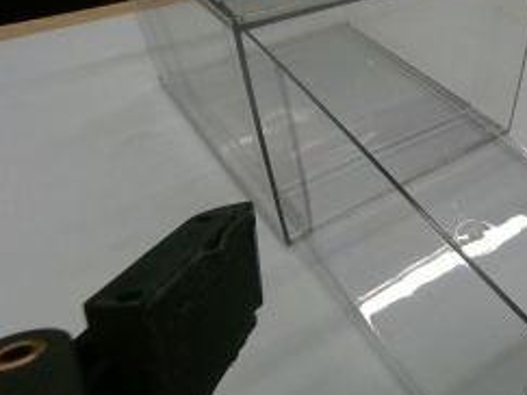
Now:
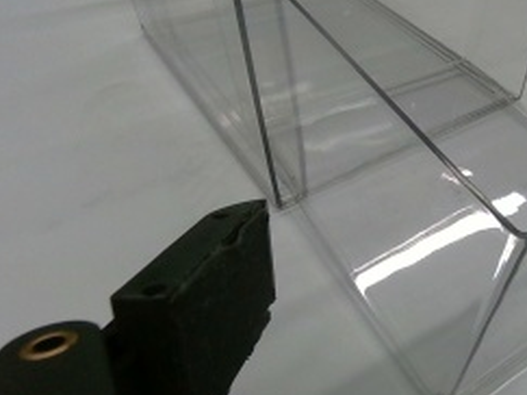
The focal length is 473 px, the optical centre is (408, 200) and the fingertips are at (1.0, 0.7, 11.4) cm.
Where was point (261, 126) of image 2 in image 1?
[267, 165]
